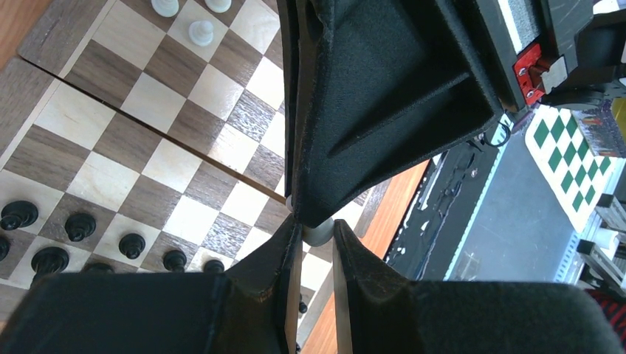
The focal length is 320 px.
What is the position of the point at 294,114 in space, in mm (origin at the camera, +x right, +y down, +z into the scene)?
(-9, -23, 112)

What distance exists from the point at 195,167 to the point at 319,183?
14.8cm

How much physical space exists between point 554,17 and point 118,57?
22.0 cm

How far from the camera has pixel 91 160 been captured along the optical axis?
19.8 centimetres

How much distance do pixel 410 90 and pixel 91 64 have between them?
19.4 centimetres

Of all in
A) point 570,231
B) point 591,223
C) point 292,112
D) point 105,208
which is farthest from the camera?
point 591,223

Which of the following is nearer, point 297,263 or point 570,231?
point 297,263

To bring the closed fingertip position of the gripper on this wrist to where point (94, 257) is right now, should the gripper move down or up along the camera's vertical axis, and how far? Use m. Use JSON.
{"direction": "down", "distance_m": 0.032}

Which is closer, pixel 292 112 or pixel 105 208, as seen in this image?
pixel 292 112

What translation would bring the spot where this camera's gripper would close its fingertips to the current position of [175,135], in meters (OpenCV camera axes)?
(-0.098, -0.050, 0.070)

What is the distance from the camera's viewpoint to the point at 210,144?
0.233 metres

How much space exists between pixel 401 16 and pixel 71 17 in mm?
198

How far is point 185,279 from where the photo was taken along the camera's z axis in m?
0.034

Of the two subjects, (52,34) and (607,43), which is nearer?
(52,34)

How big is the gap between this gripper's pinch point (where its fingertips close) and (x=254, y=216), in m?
0.123

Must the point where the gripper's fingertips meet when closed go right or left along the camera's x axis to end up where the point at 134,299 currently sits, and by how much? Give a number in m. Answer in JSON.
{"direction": "left", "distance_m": 0.018}

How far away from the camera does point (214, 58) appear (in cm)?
22.5

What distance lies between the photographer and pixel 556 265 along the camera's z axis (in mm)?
630

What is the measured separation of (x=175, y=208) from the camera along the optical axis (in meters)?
0.228

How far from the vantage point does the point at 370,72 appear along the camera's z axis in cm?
9.1

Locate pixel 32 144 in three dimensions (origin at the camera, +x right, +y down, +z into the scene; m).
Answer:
(-0.165, -0.020, 0.182)

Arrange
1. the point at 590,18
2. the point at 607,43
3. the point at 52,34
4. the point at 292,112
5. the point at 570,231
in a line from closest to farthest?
the point at 590,18 < the point at 292,112 < the point at 52,34 < the point at 607,43 < the point at 570,231

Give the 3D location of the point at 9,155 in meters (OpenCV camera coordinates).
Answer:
(-0.174, -0.014, 0.178)

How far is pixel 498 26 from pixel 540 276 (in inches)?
27.26

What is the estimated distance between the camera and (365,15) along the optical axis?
8.0 centimetres

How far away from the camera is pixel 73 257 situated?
0.202m

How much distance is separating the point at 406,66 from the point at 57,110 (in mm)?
201
